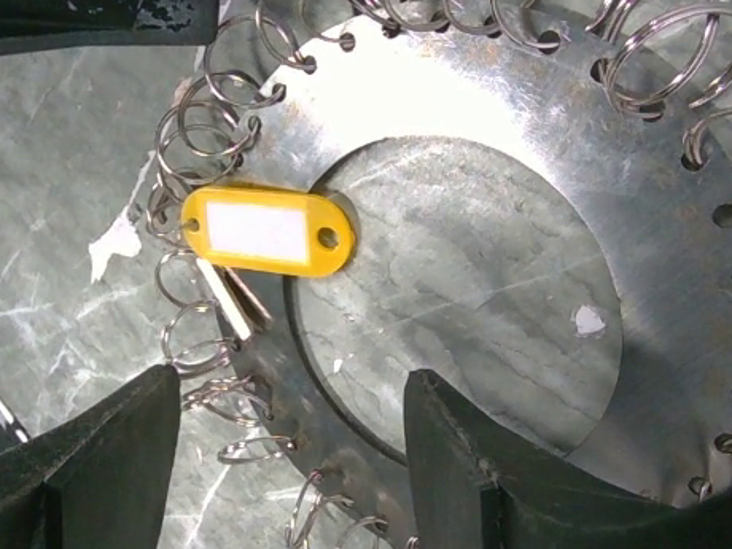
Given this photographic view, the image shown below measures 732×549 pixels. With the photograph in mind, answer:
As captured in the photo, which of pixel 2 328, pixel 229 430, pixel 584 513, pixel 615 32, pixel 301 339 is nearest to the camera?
pixel 584 513

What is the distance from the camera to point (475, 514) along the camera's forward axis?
0.081 metres

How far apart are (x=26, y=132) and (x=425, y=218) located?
0.507 feet

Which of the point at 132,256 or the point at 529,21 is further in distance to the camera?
the point at 132,256

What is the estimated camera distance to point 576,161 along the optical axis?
0.140 metres

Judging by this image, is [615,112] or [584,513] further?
[615,112]

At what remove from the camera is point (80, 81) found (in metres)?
0.212

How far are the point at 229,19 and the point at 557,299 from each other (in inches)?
4.19

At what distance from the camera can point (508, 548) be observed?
68 mm

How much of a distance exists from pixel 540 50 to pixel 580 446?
0.086 m

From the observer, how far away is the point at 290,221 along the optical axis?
17.3 cm

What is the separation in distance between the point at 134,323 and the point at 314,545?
9.4cm

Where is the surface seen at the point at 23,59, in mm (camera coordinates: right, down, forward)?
(-115, -72, 224)

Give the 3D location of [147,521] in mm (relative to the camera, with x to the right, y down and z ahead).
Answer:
(-38, 43, 115)

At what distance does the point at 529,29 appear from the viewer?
138 mm

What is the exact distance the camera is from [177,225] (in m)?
0.205

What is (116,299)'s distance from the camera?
232 mm
